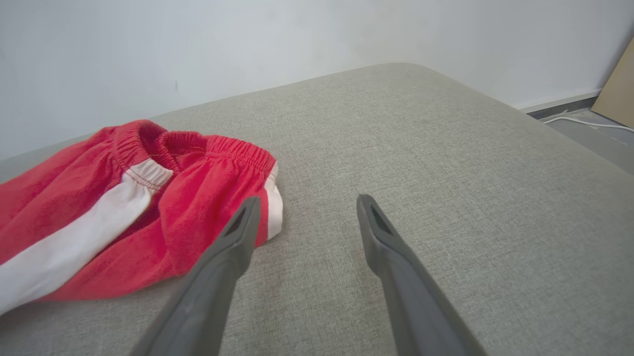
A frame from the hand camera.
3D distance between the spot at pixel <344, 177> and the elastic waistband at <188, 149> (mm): 113
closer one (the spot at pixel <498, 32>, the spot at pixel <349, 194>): spot at pixel <349, 194>
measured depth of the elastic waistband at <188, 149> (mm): 165
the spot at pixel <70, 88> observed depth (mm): 434
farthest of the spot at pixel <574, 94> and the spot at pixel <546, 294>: spot at pixel <574, 94>
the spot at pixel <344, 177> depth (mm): 187
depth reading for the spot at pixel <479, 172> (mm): 178
